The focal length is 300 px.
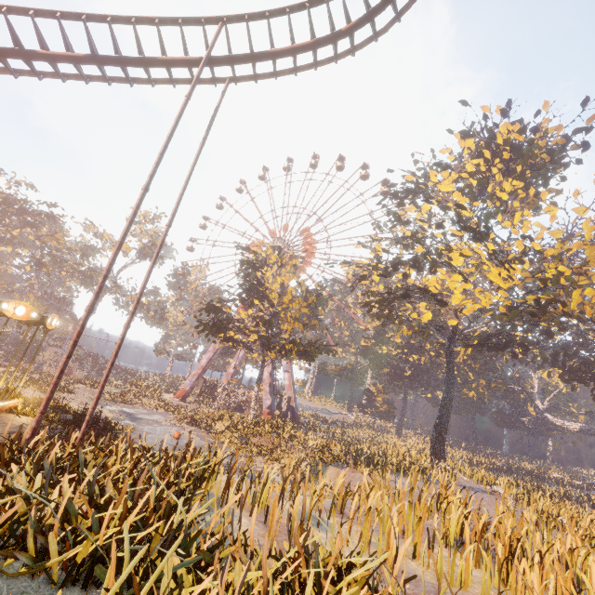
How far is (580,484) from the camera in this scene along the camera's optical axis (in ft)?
135

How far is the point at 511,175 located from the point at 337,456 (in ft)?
88.0

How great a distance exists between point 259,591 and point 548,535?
11.6 m

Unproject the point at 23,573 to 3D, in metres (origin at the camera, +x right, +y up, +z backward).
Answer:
(-3.22, -3.24, -3.50)

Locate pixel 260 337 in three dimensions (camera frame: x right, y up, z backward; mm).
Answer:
(-3244, -3573, -26281)

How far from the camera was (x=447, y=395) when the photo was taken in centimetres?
2581

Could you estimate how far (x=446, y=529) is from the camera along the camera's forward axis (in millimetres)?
6996

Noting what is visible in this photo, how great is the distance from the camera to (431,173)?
85.8ft

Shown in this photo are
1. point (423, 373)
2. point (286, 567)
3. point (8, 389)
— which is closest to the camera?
point (286, 567)

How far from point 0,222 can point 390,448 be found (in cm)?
5992

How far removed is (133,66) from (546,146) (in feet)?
111

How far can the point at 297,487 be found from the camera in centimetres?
729

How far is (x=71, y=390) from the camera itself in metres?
26.9

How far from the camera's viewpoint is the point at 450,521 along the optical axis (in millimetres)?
8570

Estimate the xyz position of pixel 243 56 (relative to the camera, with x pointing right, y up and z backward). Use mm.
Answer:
(-2247, 9966, -12289)

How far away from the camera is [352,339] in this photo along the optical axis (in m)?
63.6

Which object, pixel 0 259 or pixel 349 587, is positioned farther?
pixel 0 259

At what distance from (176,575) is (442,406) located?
86.6 feet

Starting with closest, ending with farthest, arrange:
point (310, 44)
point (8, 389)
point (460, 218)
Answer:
1. point (310, 44)
2. point (8, 389)
3. point (460, 218)

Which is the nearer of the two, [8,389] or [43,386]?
[8,389]

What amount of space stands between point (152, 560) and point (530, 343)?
36538 millimetres

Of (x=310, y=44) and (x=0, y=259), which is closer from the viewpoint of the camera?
(x=310, y=44)

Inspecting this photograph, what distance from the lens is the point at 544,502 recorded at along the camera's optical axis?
1658 centimetres
